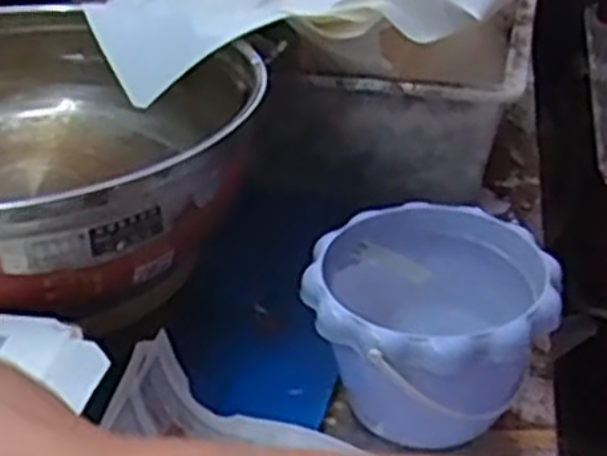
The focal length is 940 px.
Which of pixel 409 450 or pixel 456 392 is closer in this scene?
pixel 456 392

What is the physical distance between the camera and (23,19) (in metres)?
0.739

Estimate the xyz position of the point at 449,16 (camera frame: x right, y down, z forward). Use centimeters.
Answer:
(10.9, -15.7, 69.9)

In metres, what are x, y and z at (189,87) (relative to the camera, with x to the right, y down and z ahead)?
(-0.087, -0.107, 0.717)

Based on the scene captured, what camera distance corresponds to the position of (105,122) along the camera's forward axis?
732 mm

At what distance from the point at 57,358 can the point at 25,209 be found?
81 mm

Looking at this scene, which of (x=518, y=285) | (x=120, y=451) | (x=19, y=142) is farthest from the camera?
(x=19, y=142)

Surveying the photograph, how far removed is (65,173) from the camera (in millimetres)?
677

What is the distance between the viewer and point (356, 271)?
0.638m

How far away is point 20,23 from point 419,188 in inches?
13.87

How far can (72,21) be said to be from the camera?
29.12 inches

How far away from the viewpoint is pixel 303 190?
83.9 cm

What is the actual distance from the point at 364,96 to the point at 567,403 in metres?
0.802

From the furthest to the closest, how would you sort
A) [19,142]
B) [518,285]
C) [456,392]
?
1. [19,142]
2. [518,285]
3. [456,392]

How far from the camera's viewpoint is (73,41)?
740 millimetres

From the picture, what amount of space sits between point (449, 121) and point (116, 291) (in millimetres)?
335

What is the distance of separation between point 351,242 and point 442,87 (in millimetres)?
176

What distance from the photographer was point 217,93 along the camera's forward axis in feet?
2.304

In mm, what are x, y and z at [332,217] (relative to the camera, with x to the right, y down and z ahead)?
(27, -10, 852)

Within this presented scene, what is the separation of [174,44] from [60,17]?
0.115m

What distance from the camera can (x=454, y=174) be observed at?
801 millimetres
